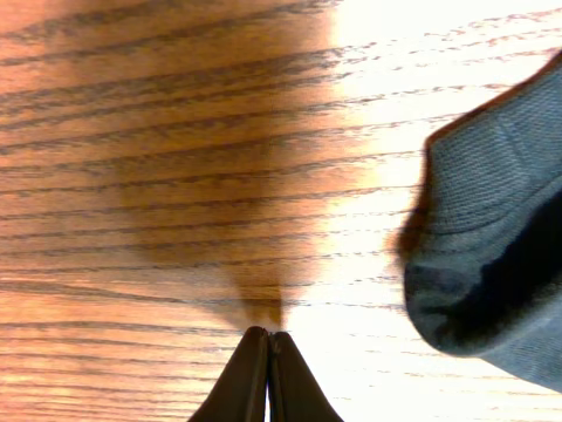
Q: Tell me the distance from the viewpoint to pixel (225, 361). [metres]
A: 0.105 m
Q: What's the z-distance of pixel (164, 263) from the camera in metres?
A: 0.093 m
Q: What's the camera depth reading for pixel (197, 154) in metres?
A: 0.083 m
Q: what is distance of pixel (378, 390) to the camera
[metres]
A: 0.110 m
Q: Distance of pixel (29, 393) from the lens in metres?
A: 0.109 m
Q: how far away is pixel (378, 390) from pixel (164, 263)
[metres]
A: 0.071 m
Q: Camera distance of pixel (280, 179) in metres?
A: 0.086 m
